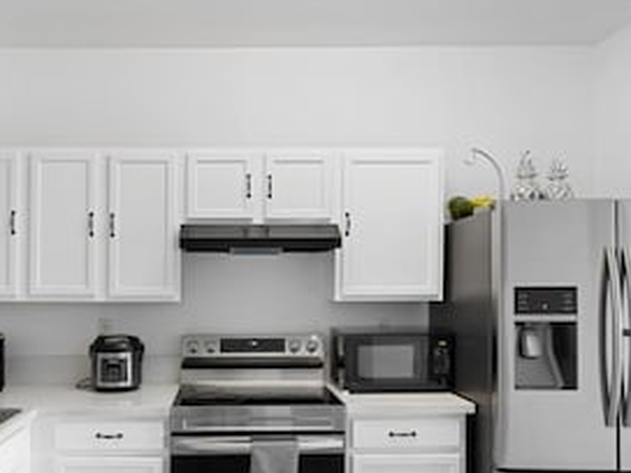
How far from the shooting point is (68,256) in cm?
351

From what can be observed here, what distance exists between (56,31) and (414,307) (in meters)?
2.28

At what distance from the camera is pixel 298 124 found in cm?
404

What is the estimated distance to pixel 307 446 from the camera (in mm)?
3125

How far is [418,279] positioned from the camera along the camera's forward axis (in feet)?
12.1

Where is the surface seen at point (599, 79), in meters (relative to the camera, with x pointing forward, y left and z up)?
(4.23, -1.47, 0.80)

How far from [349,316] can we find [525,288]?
1.11 metres

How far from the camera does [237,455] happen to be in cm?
308

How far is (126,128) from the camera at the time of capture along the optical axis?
12.9 ft

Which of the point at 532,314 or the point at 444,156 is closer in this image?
the point at 532,314

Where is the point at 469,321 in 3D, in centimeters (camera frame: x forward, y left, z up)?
(343, -67, -38)

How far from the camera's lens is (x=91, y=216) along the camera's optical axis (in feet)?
11.6

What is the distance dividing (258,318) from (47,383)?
1143mm

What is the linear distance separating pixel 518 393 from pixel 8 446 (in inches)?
78.6

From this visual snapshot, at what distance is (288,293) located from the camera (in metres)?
3.95

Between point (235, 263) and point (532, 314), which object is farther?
point (235, 263)

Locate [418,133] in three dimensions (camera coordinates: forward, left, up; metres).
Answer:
(4.13, -0.53, 0.53)

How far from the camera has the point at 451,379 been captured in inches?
145

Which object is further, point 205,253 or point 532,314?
point 205,253

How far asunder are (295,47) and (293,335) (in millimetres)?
1501

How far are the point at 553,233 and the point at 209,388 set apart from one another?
170cm
